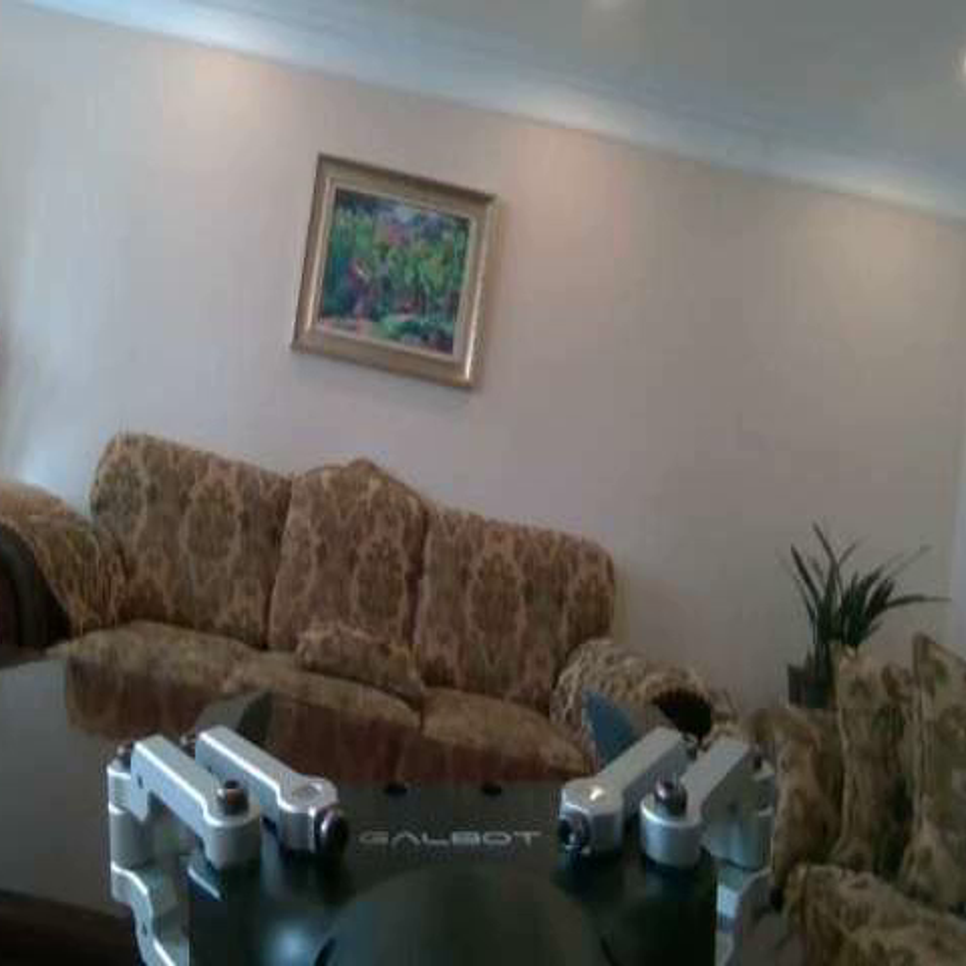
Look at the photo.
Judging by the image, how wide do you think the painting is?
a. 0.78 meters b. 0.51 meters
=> a.
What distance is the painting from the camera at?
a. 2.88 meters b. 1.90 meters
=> a.
